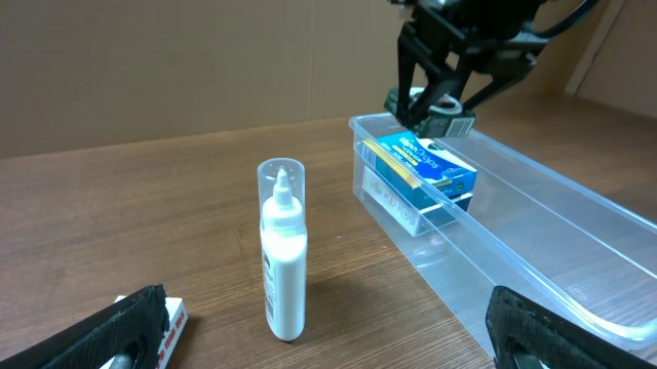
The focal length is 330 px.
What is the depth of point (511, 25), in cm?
24.1
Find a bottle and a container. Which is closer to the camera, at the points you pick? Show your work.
Bottle: at (281, 180), depth ≈ 20.0 cm
Container: at (544, 240), depth ≈ 32.8 cm
Depths: 20.0 < 32.8
Closer: bottle
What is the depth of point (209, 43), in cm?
50.9
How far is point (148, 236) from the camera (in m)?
0.352
